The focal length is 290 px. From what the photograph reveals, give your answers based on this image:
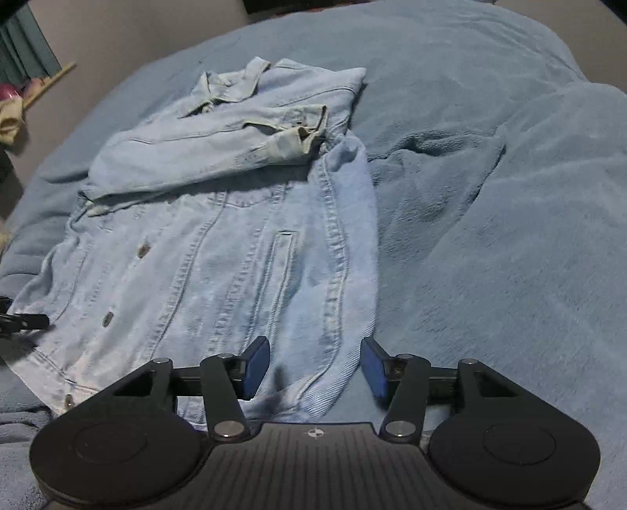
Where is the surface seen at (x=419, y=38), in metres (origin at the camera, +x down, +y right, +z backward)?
(-0.533, 0.240, -0.472)

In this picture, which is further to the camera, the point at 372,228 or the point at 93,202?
the point at 93,202

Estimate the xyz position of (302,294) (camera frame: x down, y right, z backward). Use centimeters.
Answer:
(1.4, -0.8, -23.7)

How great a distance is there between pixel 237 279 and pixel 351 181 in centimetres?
15.4

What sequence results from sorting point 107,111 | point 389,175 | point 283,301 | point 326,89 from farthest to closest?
1. point 107,111
2. point 326,89
3. point 389,175
4. point 283,301

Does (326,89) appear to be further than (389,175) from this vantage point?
Yes

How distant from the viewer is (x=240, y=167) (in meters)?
0.352

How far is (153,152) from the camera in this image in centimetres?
46.1

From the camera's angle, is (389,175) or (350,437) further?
(389,175)

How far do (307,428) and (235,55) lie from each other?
920 mm

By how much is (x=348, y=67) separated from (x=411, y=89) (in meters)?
0.150

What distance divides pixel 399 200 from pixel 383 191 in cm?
2.2

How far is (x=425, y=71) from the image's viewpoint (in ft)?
1.313

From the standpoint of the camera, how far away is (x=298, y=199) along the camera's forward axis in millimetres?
308

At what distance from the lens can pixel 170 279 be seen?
10.37 inches

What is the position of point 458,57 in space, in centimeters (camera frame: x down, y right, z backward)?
(-42.8, 28.5, -40.7)

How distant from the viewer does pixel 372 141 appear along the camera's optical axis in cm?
34.1

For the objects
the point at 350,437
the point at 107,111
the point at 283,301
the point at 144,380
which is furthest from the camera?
the point at 107,111

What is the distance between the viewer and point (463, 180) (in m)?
0.255

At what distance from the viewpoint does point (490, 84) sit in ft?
1.148

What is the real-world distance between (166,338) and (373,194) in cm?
23.0

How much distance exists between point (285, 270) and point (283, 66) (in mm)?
466

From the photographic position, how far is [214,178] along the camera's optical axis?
377mm
